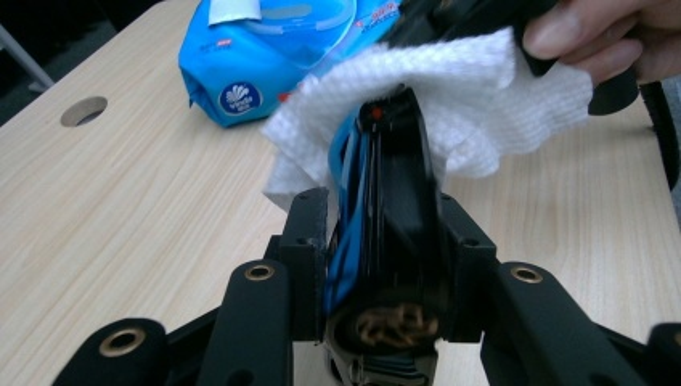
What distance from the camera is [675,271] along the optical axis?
0.19 metres

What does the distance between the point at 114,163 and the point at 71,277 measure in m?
0.11

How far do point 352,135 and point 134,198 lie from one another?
10.17 inches

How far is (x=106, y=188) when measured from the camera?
0.29 metres

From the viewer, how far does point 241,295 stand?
64 mm

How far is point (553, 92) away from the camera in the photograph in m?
0.14

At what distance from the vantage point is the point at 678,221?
0.692 ft

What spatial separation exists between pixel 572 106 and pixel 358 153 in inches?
4.24

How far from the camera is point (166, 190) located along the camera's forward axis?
0.924 ft

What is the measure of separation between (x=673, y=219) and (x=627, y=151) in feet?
0.19

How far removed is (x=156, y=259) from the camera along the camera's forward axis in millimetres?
242

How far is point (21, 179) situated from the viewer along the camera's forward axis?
1.034ft

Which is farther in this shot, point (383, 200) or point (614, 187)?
point (614, 187)

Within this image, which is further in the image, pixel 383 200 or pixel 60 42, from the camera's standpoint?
pixel 60 42

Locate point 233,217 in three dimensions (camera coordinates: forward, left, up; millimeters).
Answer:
(256, 77, -19)

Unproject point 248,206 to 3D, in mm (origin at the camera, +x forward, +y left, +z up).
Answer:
(260, 68, -11)

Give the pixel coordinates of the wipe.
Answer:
[484, 97]

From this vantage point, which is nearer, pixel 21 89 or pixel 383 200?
pixel 383 200
